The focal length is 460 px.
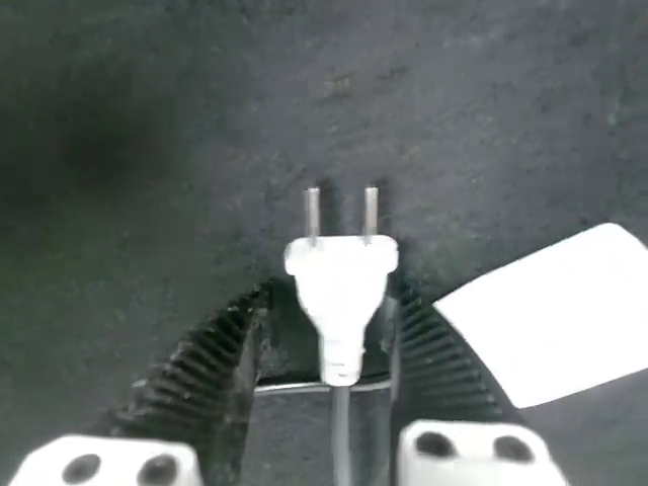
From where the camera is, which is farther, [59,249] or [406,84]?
[59,249]

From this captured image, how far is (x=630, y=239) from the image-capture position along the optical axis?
0.105 metres

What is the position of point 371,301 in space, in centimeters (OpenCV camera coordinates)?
(1.3, 1.5, 10.9)

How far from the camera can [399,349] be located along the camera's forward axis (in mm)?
101

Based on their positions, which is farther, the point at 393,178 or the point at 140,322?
the point at 140,322

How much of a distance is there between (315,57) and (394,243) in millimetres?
46

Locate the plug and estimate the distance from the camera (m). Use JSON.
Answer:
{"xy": [340, 268], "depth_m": 0.108}

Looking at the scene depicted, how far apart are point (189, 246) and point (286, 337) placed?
0.036 meters

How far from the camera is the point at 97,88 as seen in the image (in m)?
0.095

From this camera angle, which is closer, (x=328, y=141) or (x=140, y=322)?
(x=328, y=141)

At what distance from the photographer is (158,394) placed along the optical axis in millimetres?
88

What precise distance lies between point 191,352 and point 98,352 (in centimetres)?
4.8

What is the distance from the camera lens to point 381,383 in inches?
5.22

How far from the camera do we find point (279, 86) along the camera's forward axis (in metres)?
0.093

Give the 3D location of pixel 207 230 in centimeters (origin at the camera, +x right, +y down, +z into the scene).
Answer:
(-2.7, -0.2, 11.0)

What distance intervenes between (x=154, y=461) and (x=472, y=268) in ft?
0.262

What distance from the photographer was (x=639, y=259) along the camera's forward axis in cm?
10.6

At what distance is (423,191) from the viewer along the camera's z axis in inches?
4.06
